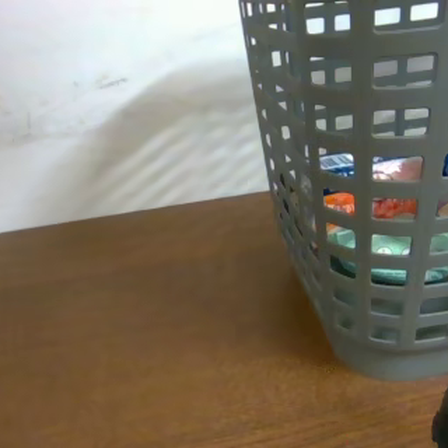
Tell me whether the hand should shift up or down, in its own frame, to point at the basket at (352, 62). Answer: up
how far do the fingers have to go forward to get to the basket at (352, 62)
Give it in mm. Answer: 141 mm
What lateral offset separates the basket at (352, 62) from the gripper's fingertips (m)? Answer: 0.059 m right
